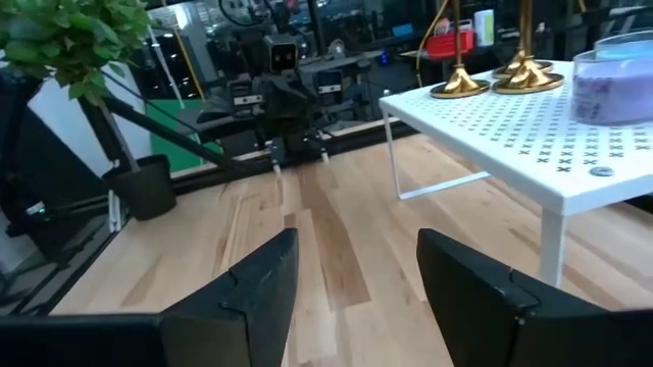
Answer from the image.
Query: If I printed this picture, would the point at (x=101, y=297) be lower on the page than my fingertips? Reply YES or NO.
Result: YES.
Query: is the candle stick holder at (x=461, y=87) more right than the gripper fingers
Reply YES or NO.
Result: YES
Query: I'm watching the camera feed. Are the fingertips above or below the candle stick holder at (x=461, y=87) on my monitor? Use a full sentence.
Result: In the photo, the fingertips are below the candle stick holder at (x=461, y=87).
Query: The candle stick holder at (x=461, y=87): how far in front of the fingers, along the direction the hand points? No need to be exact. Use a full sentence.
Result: Projected onto the approach axis, the distance from the fingertips to the candle stick holder at (x=461, y=87) comes to 30cm.
